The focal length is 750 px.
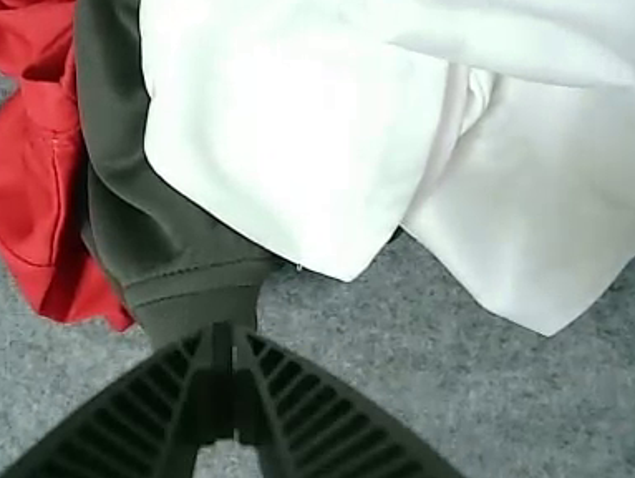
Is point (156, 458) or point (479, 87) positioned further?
point (479, 87)

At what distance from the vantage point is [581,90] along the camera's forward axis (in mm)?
194

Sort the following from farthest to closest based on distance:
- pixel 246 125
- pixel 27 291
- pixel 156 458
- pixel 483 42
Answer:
1. pixel 27 291
2. pixel 246 125
3. pixel 483 42
4. pixel 156 458

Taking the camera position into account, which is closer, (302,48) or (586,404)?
(302,48)

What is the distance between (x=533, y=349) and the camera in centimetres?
27.5

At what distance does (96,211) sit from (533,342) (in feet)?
0.52

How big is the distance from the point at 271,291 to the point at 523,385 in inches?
3.84

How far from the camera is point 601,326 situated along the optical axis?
0.27 m

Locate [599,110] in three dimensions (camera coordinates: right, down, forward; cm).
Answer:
(7.1, -3.2, 19.3)

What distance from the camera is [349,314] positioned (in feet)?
0.93

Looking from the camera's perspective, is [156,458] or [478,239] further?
[478,239]

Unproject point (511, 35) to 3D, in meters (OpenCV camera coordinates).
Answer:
(0.047, -0.049, 0.182)

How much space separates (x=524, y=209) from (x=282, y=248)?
0.237 ft

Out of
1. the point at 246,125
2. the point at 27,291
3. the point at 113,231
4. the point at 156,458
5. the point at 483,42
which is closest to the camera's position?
the point at 156,458

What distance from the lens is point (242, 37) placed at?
0.20 meters

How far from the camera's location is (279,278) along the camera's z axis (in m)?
0.29

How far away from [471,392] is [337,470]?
191 millimetres

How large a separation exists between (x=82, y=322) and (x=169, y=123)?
0.12 metres

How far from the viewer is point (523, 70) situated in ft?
0.61

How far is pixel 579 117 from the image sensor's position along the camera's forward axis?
0.20m

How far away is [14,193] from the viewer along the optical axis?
0.27m

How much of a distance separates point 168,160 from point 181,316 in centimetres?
4.6

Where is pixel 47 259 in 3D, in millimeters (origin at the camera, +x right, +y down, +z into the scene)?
(-96, 7, 260)
